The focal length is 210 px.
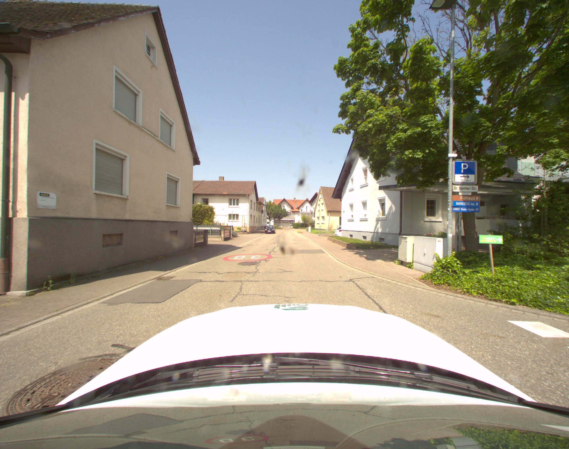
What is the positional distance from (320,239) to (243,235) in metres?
11.5

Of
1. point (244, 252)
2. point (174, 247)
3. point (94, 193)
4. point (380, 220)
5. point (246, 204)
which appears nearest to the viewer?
point (94, 193)

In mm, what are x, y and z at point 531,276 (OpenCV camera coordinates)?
(5904, 1278, 5171)

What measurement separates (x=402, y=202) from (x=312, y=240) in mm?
9367

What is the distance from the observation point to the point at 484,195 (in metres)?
13.9

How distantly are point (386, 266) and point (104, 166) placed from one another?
390 inches

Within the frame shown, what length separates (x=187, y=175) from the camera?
12.2m

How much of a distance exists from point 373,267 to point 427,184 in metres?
4.21

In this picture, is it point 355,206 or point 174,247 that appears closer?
point 174,247

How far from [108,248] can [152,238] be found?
7.32 ft

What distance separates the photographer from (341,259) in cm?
903

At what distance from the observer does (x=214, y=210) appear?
3445 cm

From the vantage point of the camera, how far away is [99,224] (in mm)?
6307

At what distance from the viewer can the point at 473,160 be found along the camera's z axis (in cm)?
606

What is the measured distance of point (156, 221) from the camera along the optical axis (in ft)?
30.1

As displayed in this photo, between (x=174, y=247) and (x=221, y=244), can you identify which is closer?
(x=174, y=247)

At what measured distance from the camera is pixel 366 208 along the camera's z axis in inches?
676

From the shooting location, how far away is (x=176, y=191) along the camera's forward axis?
11161mm

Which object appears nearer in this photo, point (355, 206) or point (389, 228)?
point (389, 228)

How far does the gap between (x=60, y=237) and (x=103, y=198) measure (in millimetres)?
1678

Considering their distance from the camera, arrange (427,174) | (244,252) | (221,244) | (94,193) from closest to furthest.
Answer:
(94,193), (427,174), (244,252), (221,244)

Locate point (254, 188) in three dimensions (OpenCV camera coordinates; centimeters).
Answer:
(-627, -637, 3981)

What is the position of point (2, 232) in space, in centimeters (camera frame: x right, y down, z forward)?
(-617, 20, 460)
